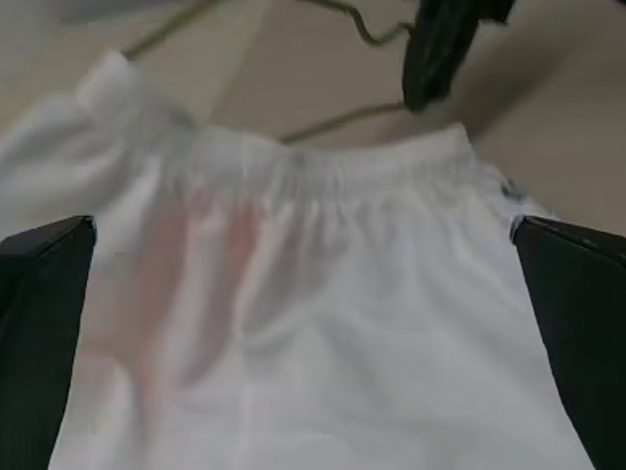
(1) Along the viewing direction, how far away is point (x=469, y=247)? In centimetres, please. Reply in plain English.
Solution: That's 36.0 cm.
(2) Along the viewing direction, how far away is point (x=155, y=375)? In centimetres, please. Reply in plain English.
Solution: That's 34.8 cm.
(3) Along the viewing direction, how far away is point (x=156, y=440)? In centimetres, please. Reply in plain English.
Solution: That's 32.0 cm.
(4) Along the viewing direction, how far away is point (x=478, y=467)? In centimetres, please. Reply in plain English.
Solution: That's 27.4 cm.
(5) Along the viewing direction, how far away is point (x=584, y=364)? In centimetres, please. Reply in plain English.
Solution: That's 9.0 cm.
